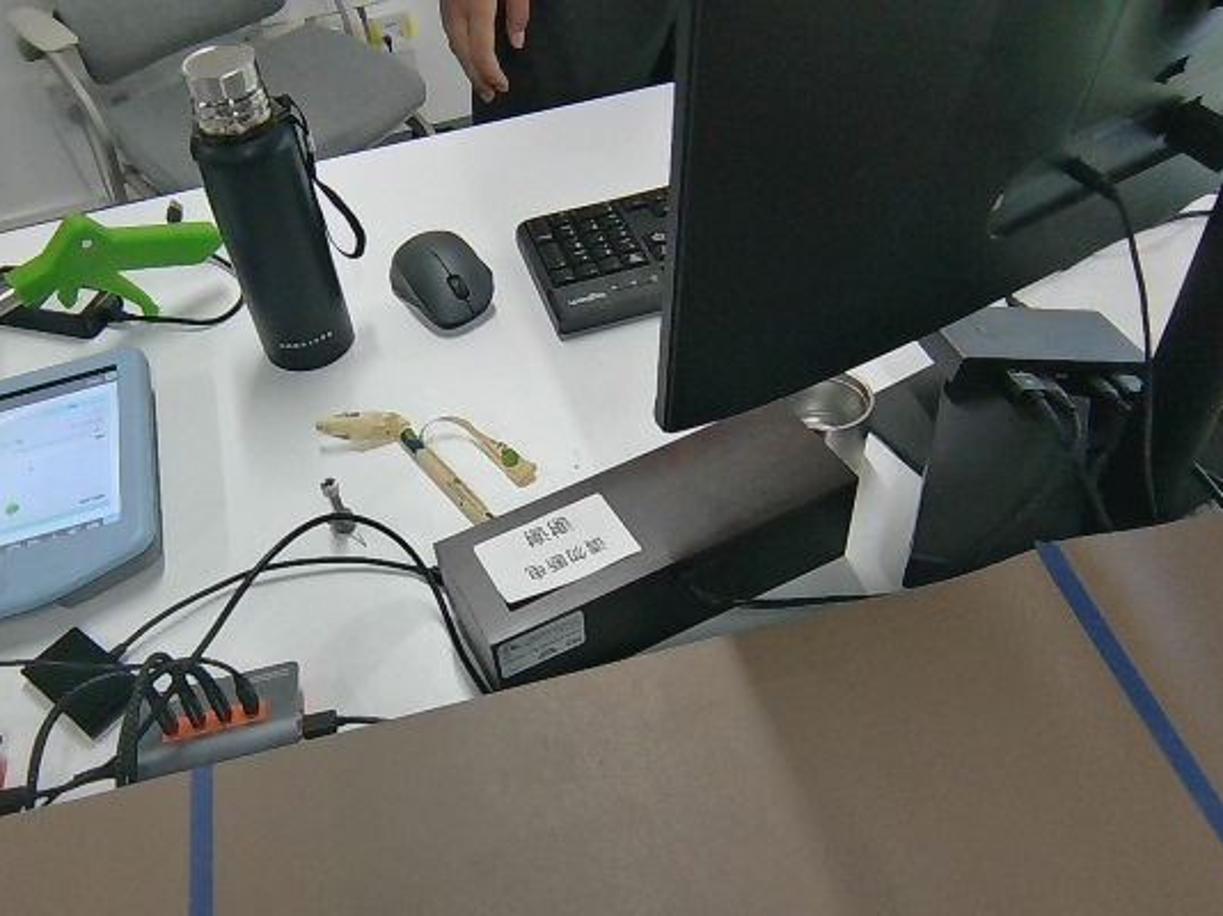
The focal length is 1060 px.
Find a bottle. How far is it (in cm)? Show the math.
Position in the image: (248, 149)
Opposite edges: (212, 47), (323, 365)
Span in the image = √((323 - 212)² + (365 - 47)²) = 337 px
Real span ≈ 22.8 cm
Distance from the camera = focal length × real span / span in the image = 1060 × 22.8 / 337 = 71.7 cm
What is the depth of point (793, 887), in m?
0.410
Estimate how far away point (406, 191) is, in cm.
95.0
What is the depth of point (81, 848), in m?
0.457
